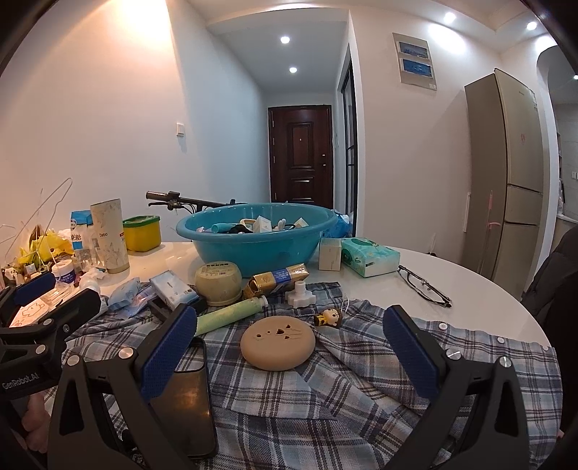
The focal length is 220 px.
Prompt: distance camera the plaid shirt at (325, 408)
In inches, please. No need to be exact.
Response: 6 in

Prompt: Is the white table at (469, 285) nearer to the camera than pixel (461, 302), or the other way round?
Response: Pixel (461, 302)

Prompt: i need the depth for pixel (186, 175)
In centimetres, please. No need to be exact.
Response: 144 cm

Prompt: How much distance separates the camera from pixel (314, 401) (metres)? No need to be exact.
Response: 0.15 m

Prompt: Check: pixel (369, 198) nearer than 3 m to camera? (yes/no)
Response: Yes

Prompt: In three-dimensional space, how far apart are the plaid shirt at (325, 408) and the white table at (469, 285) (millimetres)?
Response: 366 mm

